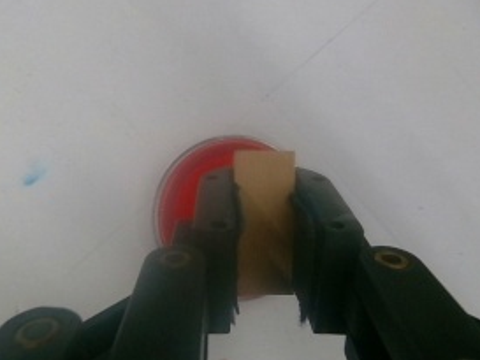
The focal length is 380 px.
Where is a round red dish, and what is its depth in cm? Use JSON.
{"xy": [208, 157], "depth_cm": 18.5}
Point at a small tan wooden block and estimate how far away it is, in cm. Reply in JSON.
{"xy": [262, 167], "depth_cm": 9.6}
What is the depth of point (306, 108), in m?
0.213
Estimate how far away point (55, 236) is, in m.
0.184
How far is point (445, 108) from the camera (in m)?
0.229
